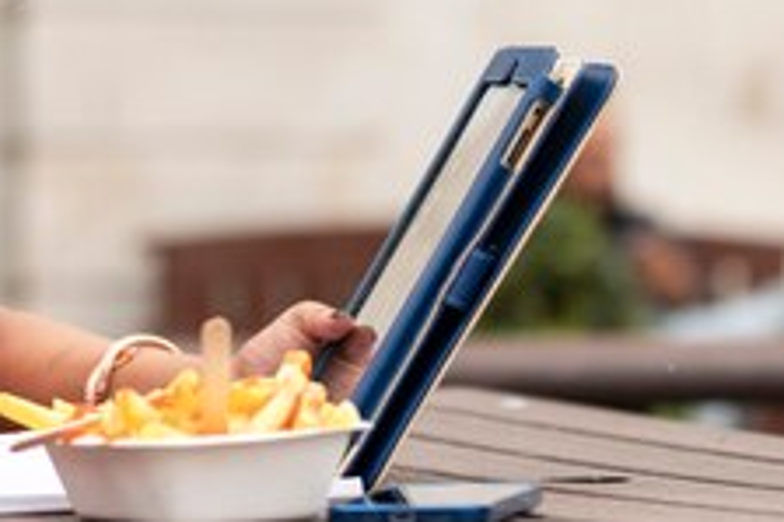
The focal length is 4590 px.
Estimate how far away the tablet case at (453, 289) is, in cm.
308.0
